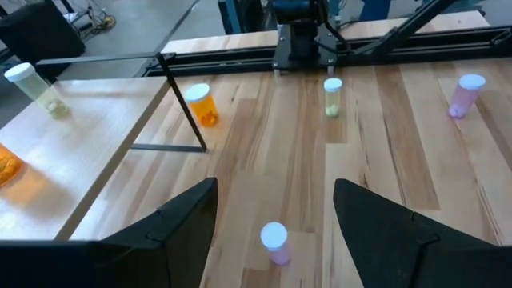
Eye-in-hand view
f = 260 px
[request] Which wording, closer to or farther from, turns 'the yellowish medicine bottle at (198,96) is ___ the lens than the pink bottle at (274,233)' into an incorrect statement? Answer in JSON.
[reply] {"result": "closer to"}
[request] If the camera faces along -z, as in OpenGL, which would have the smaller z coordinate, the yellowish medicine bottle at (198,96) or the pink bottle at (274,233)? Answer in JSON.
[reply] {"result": "the yellowish medicine bottle"}
